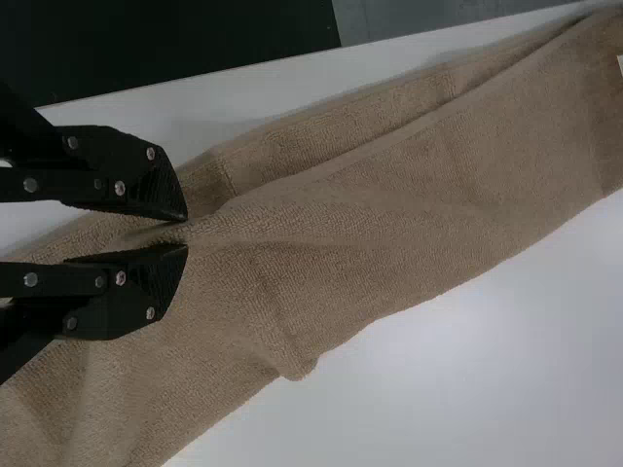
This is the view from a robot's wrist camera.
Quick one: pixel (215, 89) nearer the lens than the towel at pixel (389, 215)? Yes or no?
yes
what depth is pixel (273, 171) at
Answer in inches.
approximately 10 in
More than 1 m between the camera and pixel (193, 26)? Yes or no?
no
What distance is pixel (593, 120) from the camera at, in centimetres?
approximately 35 cm
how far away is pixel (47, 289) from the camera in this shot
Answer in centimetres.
approximately 11 cm
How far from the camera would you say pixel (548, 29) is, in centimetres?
approximately 32 cm
